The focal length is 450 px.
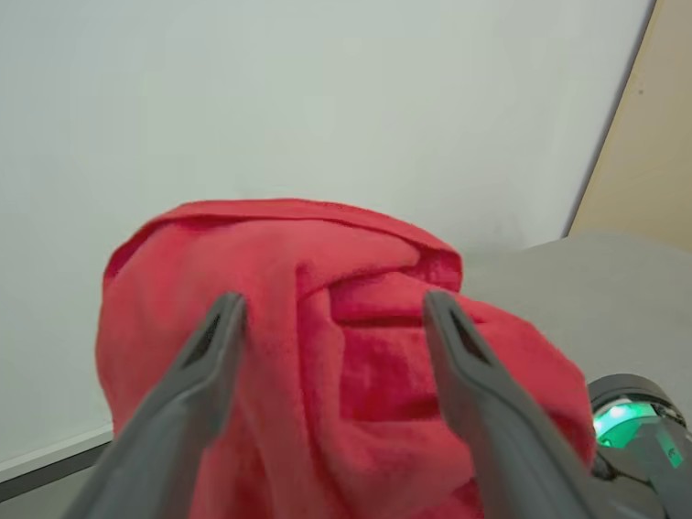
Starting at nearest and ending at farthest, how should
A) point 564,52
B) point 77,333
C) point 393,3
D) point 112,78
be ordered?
1. point 112,78
2. point 77,333
3. point 393,3
4. point 564,52

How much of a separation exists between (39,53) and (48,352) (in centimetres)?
37.8

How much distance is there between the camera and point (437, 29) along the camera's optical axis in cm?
85.4

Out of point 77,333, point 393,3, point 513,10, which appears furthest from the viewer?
point 513,10

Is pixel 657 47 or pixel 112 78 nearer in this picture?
pixel 112 78

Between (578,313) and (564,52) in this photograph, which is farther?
(564,52)

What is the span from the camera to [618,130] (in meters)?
1.415

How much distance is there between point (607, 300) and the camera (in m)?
0.720

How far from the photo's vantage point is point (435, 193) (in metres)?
1.060

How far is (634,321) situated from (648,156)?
93.7cm

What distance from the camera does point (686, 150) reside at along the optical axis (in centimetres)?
129.3

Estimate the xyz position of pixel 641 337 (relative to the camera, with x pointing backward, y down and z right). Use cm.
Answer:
(-63.4, 11.0, 41.5)

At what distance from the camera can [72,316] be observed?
0.584m

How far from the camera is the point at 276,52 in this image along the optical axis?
25.62 inches

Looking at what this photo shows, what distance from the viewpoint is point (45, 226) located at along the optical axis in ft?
1.709

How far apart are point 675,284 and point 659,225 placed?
634 mm

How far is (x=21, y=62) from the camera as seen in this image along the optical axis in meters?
0.448

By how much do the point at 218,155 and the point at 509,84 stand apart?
2.541ft

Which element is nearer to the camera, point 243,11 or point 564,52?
point 243,11

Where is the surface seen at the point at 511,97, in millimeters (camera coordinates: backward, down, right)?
(-1117, -398, 405)

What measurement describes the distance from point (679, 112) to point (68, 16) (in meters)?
1.509

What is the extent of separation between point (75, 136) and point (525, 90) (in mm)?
1043

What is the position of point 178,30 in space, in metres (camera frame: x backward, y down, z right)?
(-0.546, -0.286, -0.208)
